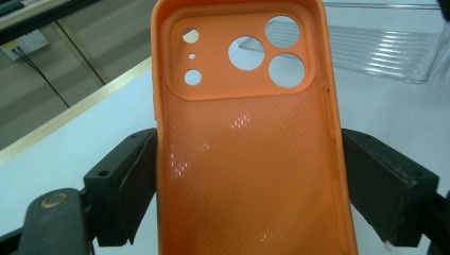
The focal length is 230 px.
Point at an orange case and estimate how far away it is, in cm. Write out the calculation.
Location: (252, 192)
Endpoints: (159, 130), (339, 124)
Size in the image = √((339 − 159)² + (130 − 124)²) = 180 px
Actual size ≈ 6.5 cm
Distance from the camera = focal length × actual size ÷ size in the image = 230 × 6.5 ÷ 180 = 8.3 cm
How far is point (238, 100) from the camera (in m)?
0.089
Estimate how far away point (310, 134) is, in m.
0.087
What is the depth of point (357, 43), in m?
0.289
